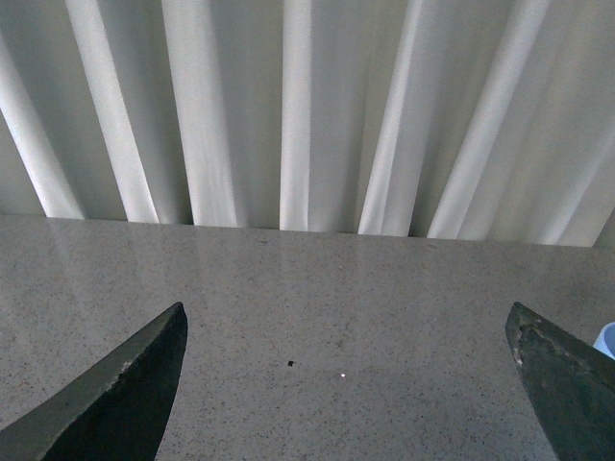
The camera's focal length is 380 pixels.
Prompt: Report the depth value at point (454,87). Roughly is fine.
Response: Point (454,87) sits about 54 centimetres away.

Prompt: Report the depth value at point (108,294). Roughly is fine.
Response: Point (108,294) sits about 52 centimetres away.

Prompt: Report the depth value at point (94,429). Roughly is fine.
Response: Point (94,429) sits about 6 centimetres away.

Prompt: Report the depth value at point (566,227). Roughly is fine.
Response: Point (566,227) sits about 63 centimetres away.

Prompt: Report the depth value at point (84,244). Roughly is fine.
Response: Point (84,244) sits about 62 centimetres away.

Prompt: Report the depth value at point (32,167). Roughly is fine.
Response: Point (32,167) sits about 63 centimetres away.

